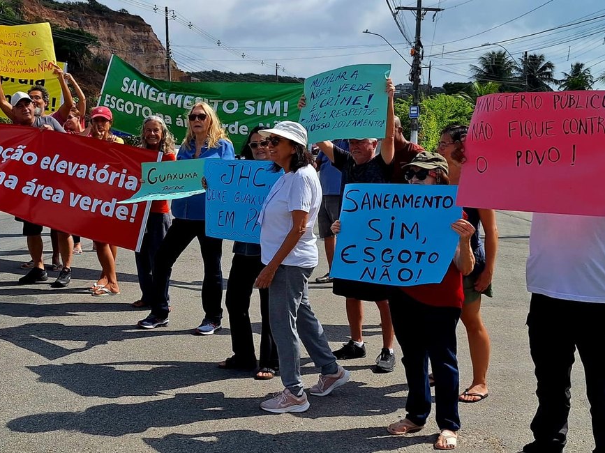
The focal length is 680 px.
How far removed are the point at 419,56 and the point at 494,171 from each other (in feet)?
97.4

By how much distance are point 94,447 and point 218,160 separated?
2376mm

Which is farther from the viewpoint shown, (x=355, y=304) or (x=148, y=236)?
(x=148, y=236)

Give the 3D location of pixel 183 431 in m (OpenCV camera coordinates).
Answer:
(-0.67, 1.16, 3.83)

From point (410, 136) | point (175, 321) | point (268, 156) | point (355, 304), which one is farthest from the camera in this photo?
point (410, 136)

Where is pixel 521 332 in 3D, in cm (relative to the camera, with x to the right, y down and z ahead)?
(198, 96, 618)

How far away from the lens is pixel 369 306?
23.9 ft

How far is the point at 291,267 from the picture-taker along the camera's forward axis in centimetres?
416

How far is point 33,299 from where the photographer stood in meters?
6.76

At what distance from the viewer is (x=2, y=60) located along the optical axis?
830cm

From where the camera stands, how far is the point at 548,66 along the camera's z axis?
72155mm

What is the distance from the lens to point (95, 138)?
687 cm

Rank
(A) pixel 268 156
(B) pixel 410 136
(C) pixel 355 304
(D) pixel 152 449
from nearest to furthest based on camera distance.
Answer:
(D) pixel 152 449 < (A) pixel 268 156 < (C) pixel 355 304 < (B) pixel 410 136

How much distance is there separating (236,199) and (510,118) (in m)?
2.37

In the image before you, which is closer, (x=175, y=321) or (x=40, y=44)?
(x=175, y=321)

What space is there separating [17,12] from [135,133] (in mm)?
61262

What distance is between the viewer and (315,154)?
7.65 meters

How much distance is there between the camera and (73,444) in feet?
11.7

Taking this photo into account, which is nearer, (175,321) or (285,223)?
(285,223)

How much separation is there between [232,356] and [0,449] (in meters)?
1.93

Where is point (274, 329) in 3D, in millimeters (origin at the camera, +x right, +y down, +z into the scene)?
(-172, 633, 4169)

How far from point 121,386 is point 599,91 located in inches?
133

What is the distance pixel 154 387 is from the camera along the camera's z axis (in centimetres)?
455
